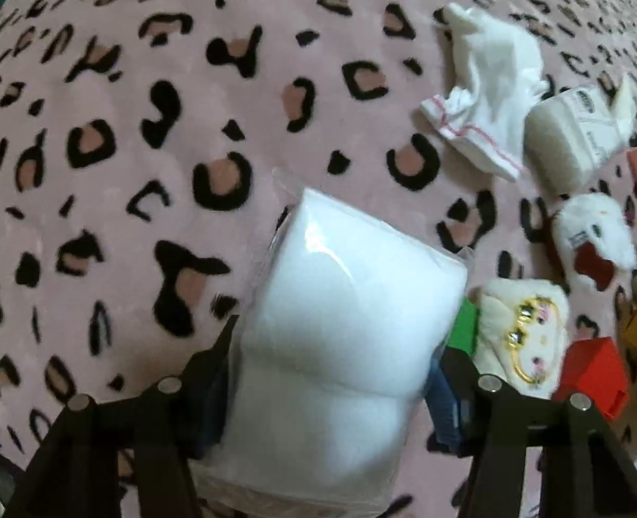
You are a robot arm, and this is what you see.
Q: distance between pixel (223, 85) and pixel (503, 199) (centimetres)? Leave out the unit.
18.4

Give a pixel on a leopard-print blanket, and its distance along the optical axis in centimetres.
(136, 91), 15.9 cm

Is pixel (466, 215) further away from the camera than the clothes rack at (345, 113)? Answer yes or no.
Not in frame.

Are the camera and the plush toy at (526, 332) more than 6 cm apart? Answer yes or no.
Yes.

Pixel (380, 412) — depth (centimetres)? Leave out the unit.
8.9

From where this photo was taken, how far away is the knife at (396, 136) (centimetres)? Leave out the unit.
No knife visible.

